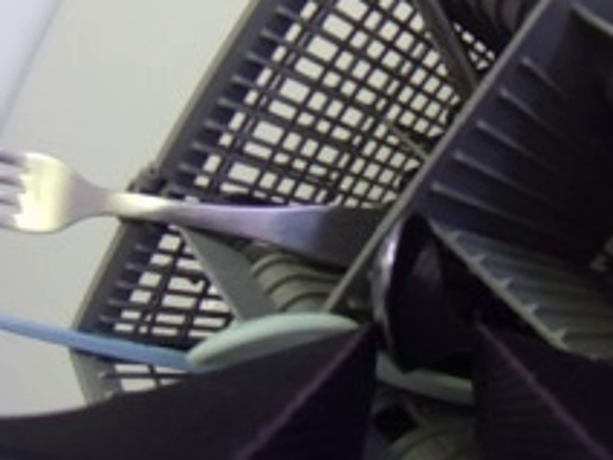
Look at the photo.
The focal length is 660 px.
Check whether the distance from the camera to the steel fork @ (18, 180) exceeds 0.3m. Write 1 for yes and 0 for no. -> 0
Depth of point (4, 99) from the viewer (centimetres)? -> approximately 60.3cm
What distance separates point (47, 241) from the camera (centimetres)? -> approximately 48.3cm
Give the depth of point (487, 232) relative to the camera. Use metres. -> approximately 0.147m
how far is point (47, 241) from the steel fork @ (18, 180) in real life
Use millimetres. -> approximately 325mm
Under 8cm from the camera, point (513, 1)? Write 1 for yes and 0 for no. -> 0
